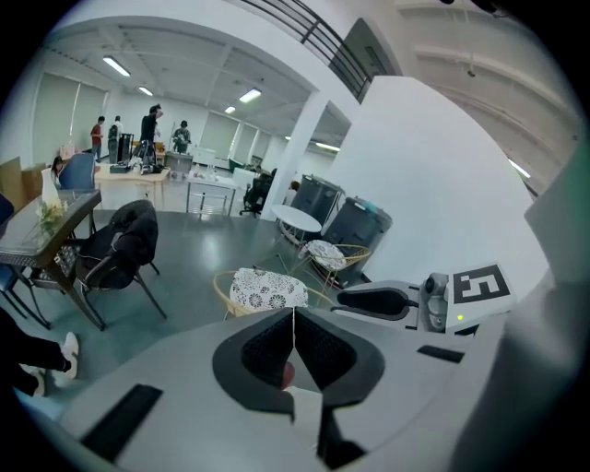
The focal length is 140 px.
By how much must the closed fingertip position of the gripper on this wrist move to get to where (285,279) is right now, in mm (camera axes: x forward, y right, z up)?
(729, -71, -210)

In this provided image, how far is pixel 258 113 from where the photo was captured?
13.349 feet

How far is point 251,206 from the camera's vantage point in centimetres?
291.9

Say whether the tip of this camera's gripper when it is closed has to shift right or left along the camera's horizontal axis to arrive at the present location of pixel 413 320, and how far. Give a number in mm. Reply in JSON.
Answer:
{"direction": "right", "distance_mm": 115}

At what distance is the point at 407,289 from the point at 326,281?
1677 mm

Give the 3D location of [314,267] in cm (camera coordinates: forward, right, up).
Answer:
(191.1, 27.1, -42.7)

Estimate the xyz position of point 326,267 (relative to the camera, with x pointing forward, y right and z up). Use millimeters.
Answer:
(1148, 265, -258)

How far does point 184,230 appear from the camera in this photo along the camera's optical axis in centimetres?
143.4

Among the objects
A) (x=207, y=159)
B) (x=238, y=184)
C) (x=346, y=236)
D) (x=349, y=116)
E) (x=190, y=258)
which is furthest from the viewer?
(x=207, y=159)

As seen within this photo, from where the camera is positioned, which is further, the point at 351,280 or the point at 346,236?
the point at 351,280

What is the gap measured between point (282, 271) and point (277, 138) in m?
7.164

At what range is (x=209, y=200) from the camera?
264.6 cm

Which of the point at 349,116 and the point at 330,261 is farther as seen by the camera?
the point at 349,116

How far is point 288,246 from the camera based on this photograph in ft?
7.001

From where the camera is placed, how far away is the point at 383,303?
0.166m

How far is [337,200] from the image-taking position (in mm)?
2059

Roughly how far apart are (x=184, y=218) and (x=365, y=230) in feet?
7.547

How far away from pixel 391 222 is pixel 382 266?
83.2cm

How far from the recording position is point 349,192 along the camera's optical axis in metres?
2.330

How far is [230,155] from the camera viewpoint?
242.09 inches

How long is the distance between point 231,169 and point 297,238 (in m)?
6.353

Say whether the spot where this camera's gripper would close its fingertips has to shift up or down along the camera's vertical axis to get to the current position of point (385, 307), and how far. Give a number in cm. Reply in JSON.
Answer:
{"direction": "down", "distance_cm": 4.6}

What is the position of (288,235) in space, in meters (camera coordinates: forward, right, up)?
(2.303, -0.122, 0.031)

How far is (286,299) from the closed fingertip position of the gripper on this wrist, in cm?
70.2

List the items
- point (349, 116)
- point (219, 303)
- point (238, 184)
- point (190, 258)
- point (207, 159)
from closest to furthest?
point (219, 303) < point (190, 258) < point (349, 116) < point (238, 184) < point (207, 159)

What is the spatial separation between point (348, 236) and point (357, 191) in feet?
3.668

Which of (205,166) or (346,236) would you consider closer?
(346,236)
